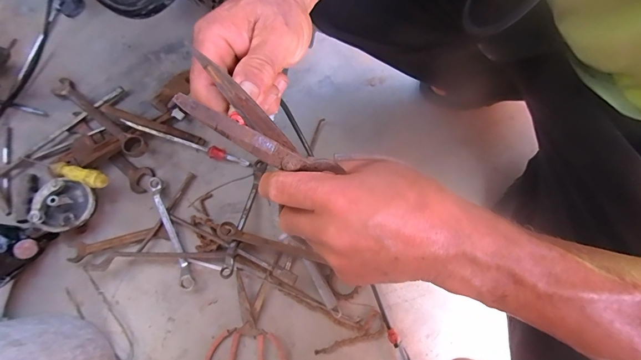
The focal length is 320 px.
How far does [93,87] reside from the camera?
0.690 meters

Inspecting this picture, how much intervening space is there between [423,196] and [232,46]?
16.0 centimetres

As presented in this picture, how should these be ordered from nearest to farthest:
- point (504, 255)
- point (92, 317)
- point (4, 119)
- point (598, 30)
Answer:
point (504, 255)
point (598, 30)
point (92, 317)
point (4, 119)

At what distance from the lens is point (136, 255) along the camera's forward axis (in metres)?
0.577

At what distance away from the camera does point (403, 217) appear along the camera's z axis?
0.194 m

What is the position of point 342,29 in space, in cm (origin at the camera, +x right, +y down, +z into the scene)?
(2.8, -19.0, 39.7)

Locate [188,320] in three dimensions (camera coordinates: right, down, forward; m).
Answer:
(-0.240, 0.255, 0.574)

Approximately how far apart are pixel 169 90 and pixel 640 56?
0.676 m

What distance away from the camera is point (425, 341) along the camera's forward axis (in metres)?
0.573

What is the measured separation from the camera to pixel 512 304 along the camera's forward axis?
0.643ft

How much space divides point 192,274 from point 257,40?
495 mm

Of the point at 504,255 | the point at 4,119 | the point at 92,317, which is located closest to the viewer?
the point at 504,255

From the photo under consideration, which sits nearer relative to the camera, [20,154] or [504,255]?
[504,255]

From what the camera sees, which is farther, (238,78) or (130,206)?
(130,206)

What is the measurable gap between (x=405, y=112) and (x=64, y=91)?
72.4 centimetres

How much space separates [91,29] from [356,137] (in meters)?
0.660

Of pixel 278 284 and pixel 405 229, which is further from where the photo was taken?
pixel 278 284

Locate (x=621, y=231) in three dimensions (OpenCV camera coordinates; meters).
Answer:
(0.261, 0.045, 0.275)

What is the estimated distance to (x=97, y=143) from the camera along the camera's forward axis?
622 millimetres

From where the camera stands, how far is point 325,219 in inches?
7.88

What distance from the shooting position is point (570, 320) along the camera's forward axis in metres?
0.185

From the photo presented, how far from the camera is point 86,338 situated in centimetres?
52.7

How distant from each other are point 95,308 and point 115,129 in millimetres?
335
